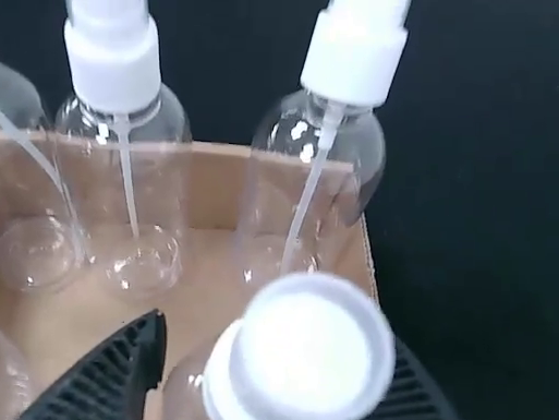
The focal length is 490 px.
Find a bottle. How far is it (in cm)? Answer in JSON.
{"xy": [123, 126], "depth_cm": 13.2}
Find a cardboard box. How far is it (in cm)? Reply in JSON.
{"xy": [56, 327], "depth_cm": 20.1}
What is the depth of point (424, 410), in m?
0.09
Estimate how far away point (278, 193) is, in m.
0.15
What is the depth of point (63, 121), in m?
0.14
